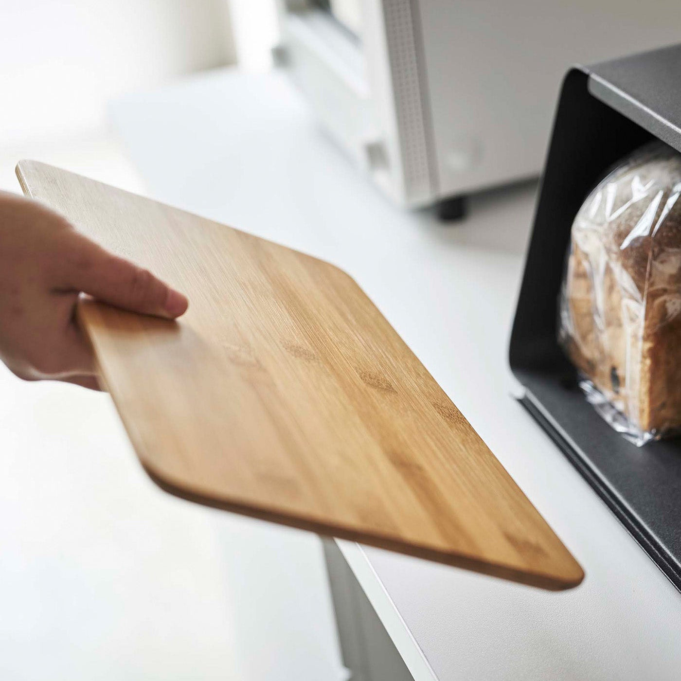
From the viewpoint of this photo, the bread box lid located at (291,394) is 56.4 centimetres away.
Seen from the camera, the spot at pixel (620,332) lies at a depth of 70.6 centimetres.
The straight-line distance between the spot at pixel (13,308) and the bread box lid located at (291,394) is 14.9 centimetres.
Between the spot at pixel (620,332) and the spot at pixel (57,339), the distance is 31.2 centimetres.
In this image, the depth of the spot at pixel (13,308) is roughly 60.6 centimetres.
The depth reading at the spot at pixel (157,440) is 50.2 centimetres.
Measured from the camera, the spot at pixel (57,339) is 61.5 centimetres away.
